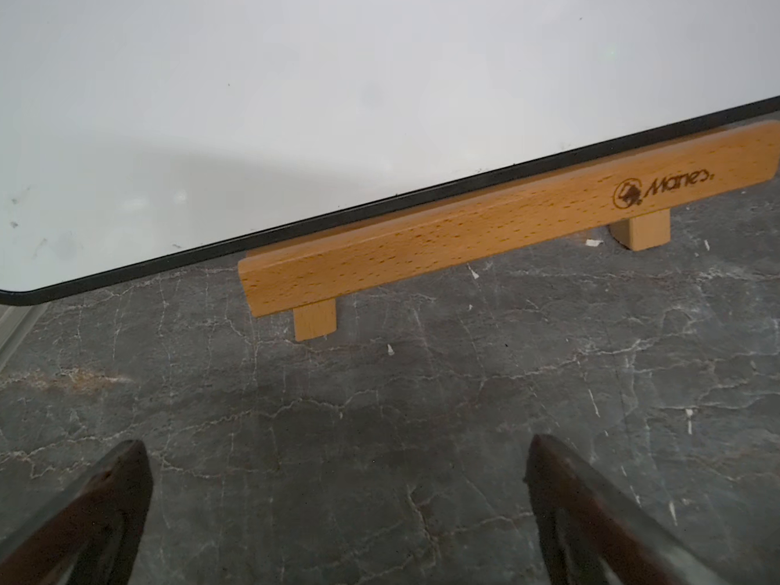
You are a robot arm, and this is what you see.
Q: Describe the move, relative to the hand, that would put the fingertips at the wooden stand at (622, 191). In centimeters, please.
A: right: 9.8 / up: 4.3 / forward: 6.5
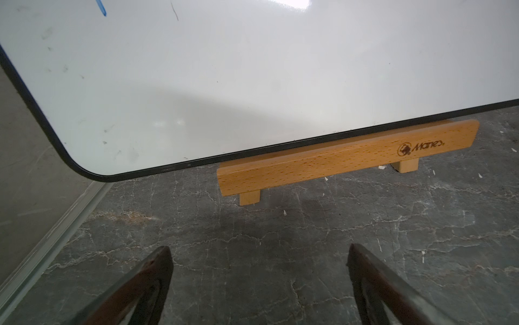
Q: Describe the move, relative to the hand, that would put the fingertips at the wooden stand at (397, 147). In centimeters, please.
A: right: 10.0 / up: 3.4 / forward: 5.7
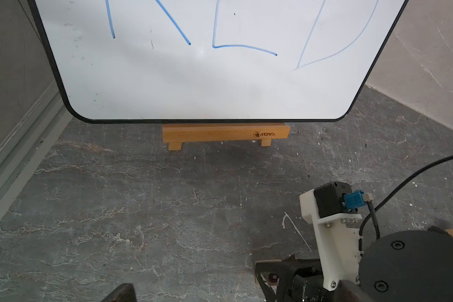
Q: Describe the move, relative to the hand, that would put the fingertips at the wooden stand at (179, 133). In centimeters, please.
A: left: 7.4 / up: 0.4 / forward: 21.5
